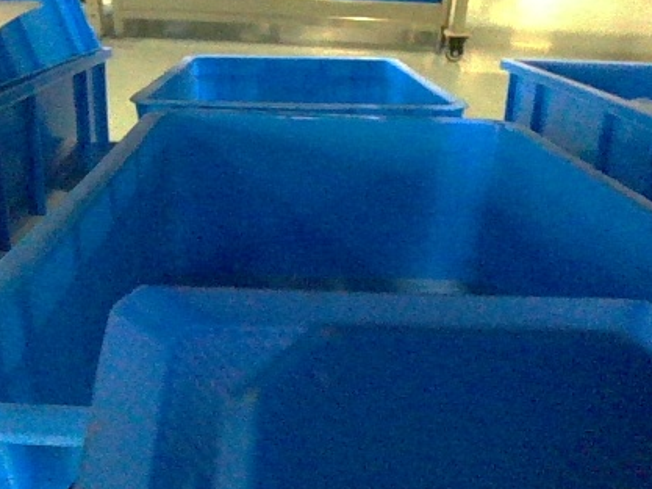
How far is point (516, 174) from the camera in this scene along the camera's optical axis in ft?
1.72

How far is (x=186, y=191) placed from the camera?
561mm

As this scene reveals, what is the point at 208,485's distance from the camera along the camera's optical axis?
0.06 m

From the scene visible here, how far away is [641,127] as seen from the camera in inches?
24.55

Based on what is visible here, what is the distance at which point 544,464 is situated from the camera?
6.2 cm

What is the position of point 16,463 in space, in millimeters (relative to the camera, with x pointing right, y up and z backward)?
(-84, -60, -166)

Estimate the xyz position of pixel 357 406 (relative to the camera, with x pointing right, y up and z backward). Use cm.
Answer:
(0.3, -1.7, -6.7)

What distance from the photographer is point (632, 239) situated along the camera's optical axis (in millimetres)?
370

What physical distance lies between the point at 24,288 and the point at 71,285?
0.182 ft

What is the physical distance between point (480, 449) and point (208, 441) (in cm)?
2.8

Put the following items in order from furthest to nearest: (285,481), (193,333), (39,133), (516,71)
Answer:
(516,71)
(39,133)
(193,333)
(285,481)

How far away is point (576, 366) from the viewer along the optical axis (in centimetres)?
7.0

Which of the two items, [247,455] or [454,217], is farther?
[454,217]

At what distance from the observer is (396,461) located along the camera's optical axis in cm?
6.3

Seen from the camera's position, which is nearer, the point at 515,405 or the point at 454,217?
the point at 515,405

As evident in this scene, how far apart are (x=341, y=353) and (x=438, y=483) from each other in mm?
17

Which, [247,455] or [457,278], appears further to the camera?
[457,278]

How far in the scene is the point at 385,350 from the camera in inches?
2.84

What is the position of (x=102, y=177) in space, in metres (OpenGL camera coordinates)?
(-0.131, 0.039, -0.362)

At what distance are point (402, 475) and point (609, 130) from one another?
70.8 centimetres

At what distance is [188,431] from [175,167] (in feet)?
1.65

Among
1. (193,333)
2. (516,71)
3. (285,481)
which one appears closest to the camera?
(285,481)
